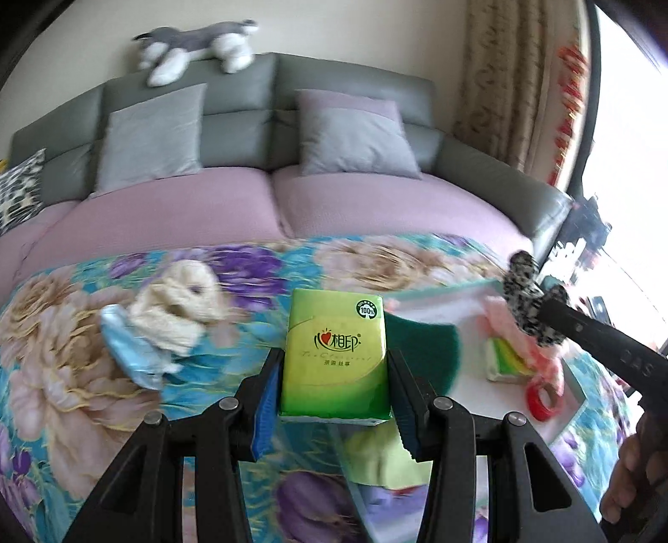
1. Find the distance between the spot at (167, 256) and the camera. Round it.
Approximately 35 centimetres.
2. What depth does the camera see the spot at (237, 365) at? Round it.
It's roughly 22 centimetres from the lens.
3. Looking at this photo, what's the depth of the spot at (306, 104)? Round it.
77 centimetres.
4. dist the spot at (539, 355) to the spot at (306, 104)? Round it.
approx 93 centimetres
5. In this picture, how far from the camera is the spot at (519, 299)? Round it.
Roughly 16 centimetres.
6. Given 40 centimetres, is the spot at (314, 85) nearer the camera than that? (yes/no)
No
